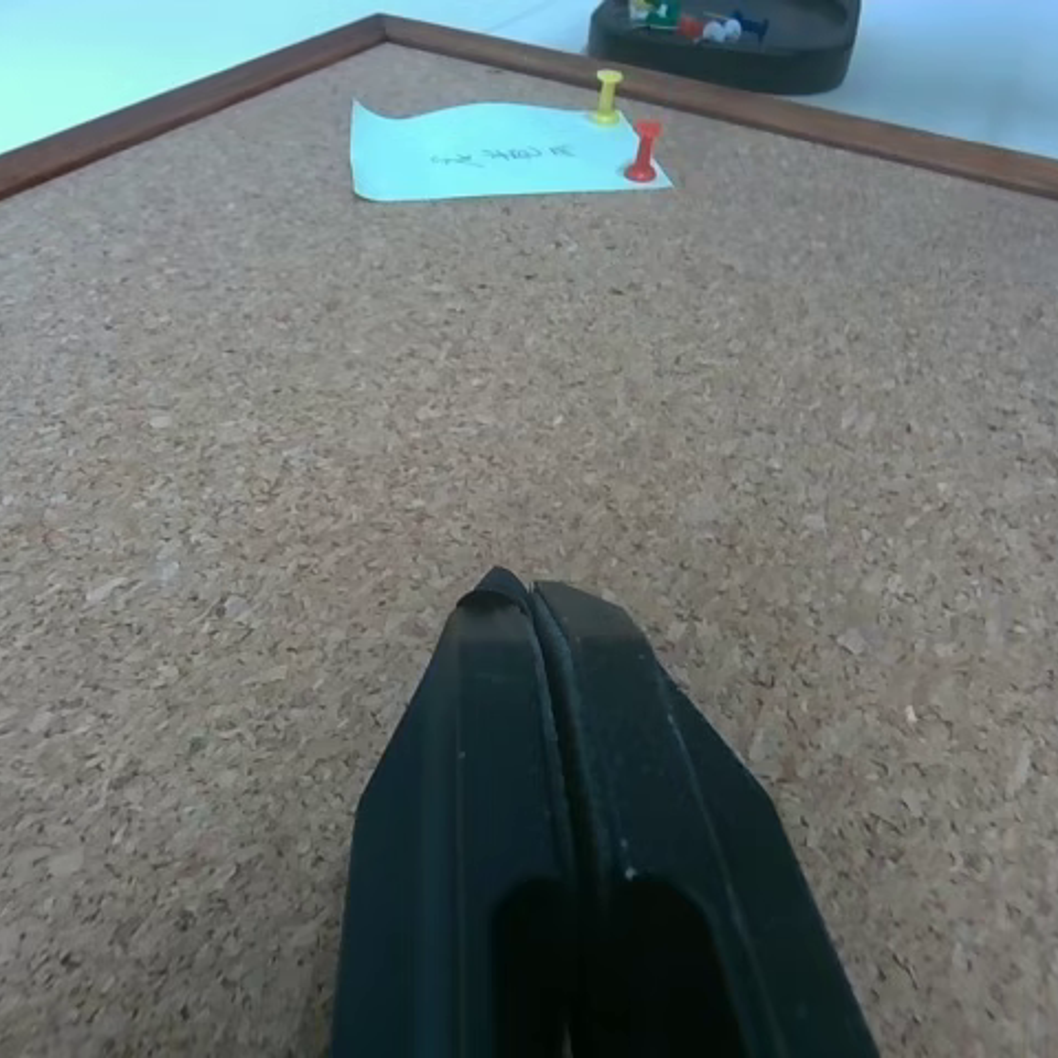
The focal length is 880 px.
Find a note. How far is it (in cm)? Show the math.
Location: (483, 148)
Opposite edges: (351, 151), (633, 155)
Size in the image = sqrt((633 - 351)^2 + (155 - 151)^2) = 282 px
Actual size: about 7.2 cm
Distance = focal length * actual size / size in the image = 880 * 7.2 / 282 = 22.5 cm
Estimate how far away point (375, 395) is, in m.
0.149
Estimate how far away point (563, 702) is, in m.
0.074
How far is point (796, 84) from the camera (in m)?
0.285
